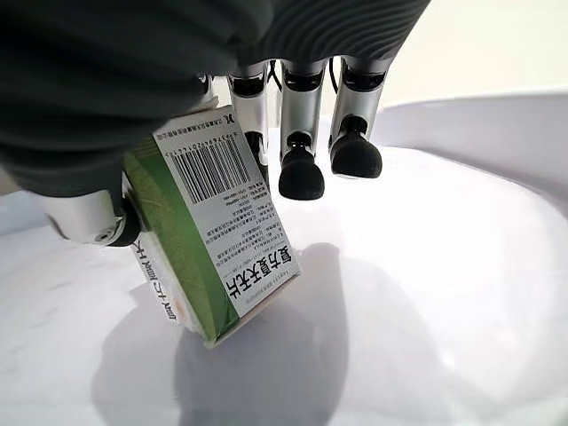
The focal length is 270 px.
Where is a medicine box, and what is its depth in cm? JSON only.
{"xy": [208, 221], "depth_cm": 8.1}
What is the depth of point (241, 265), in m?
0.085
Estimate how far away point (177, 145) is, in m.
0.080
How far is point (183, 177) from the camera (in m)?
0.079
